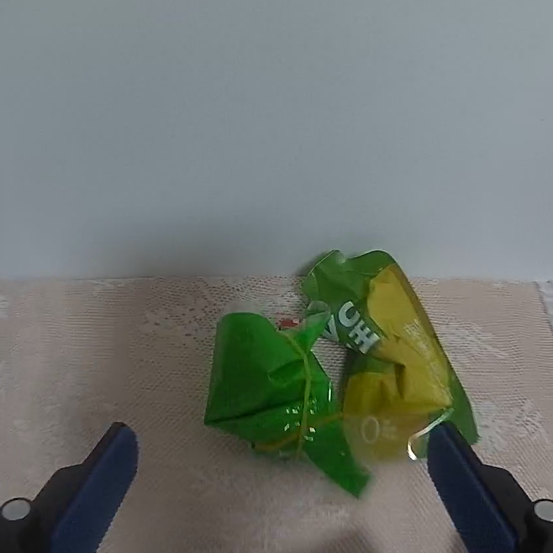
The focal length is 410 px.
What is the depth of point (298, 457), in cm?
18.2
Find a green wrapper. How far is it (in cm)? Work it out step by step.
Position in the image: (273, 398)
Opposite edges: (209, 426), (333, 394)
Size in pixels = √((333 − 209)² + (426 − 394)²) = 128 px
Actual size ≈ 5.1 cm
Distance = focal length × actual size / size in pixels = 410 × 5.1 / 128 = 16.3 cm
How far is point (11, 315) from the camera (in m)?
0.22
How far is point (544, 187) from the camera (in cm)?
17.8
